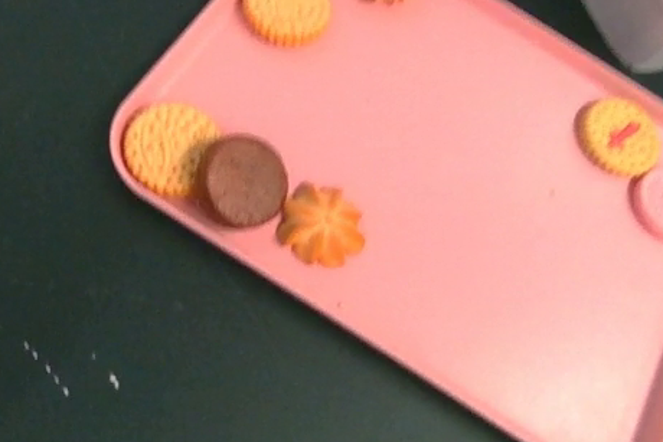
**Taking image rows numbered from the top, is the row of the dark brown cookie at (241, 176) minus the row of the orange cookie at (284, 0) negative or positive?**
Positive.

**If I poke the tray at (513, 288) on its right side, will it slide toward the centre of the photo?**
Yes.

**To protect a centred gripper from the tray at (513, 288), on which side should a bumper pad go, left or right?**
Right.

